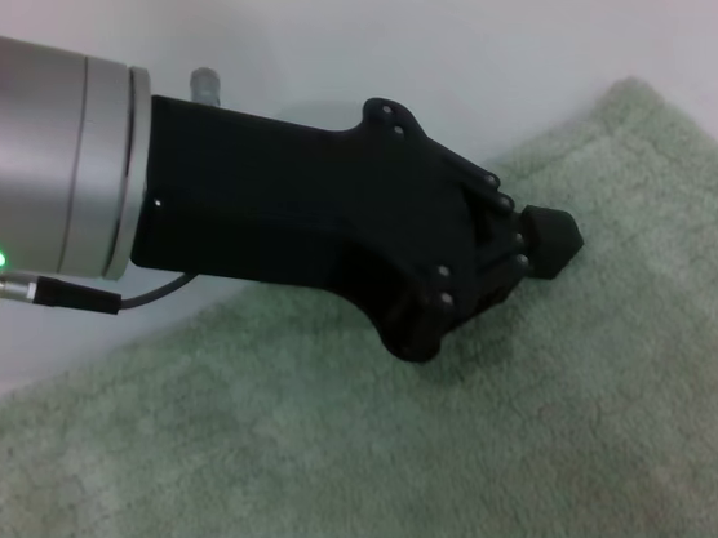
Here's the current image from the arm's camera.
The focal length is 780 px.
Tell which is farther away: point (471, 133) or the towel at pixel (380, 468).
point (471, 133)
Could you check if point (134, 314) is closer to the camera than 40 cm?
Yes
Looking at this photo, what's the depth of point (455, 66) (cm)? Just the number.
31.7
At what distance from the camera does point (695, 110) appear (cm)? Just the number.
29.7
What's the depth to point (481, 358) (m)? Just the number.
0.244
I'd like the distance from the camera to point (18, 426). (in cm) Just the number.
23.8
